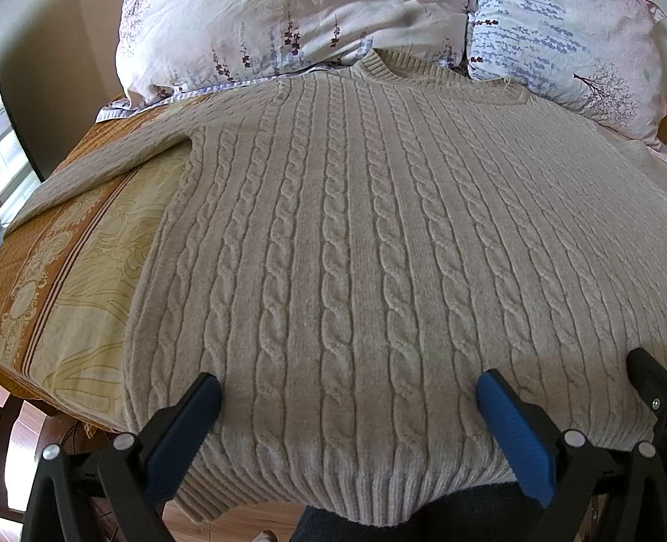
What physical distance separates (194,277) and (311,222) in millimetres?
68

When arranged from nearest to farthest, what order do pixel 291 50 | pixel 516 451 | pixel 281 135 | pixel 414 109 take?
pixel 516 451
pixel 281 135
pixel 414 109
pixel 291 50

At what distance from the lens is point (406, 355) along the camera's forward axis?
115 mm

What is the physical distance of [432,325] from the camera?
0.401ft

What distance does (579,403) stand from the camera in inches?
3.58

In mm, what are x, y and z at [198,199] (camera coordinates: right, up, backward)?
(-89, 48, -184)

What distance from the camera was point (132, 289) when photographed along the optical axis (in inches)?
5.89

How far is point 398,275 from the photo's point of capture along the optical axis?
0.450ft

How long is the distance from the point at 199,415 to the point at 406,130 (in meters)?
0.242

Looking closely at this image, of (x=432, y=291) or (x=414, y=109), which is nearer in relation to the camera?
(x=432, y=291)

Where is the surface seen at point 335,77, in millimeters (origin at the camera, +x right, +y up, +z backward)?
(0, 237, -321)

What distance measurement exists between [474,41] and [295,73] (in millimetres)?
261

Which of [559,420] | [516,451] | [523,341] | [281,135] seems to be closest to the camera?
[516,451]

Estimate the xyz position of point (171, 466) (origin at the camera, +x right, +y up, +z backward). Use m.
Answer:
(-0.047, -0.054, -0.065)

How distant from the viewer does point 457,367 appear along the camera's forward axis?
0.365ft

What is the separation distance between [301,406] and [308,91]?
0.312 m

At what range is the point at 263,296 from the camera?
13.5 centimetres

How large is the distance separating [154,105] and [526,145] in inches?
20.76

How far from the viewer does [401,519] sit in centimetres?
10.2

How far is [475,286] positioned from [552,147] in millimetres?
222

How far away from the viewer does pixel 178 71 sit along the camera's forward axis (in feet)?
1.079

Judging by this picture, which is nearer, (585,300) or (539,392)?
(539,392)

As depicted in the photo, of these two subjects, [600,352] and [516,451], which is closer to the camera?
[516,451]
